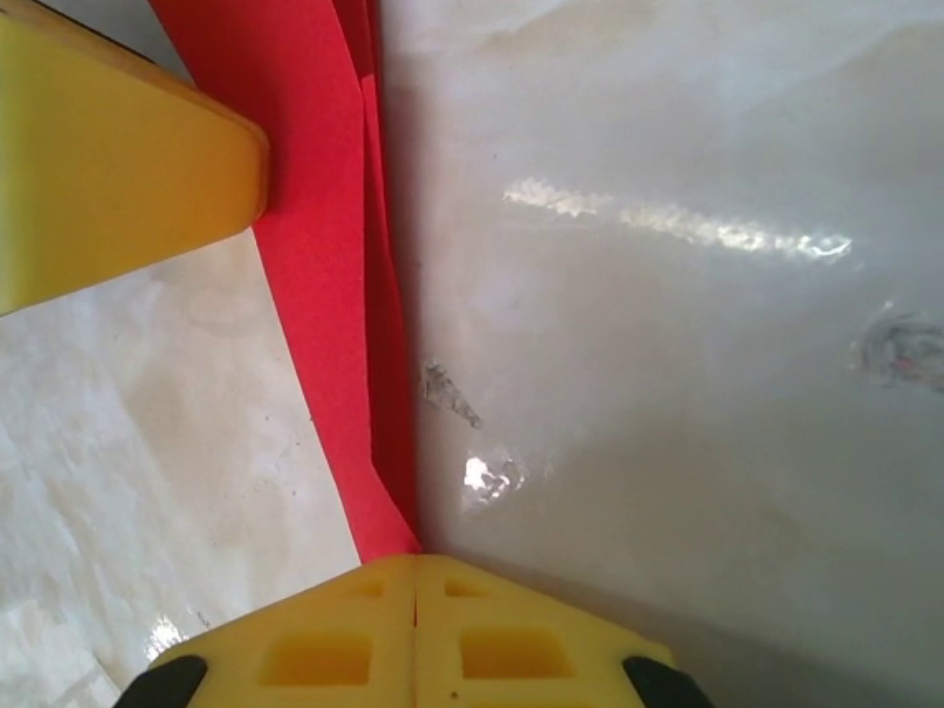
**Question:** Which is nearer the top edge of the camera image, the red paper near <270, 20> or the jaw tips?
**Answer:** the red paper near <270, 20>

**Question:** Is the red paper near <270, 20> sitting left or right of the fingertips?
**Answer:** left

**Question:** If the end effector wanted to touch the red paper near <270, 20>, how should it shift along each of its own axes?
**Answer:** left 0.022 metres; up 0.073 metres; forward 0.038 metres

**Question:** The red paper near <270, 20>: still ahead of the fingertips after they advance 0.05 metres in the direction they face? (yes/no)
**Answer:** no

